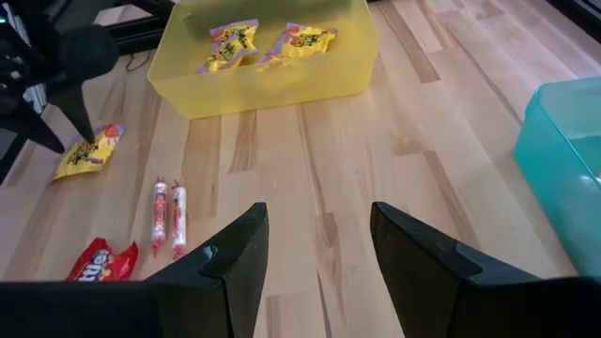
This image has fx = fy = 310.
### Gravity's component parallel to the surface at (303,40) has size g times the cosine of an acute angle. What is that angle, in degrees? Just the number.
87

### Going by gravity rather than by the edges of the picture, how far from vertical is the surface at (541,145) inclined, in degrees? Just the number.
7

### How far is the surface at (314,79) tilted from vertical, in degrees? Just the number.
2

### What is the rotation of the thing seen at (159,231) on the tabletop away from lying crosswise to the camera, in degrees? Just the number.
76

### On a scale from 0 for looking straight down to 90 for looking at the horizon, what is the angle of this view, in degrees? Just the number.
36

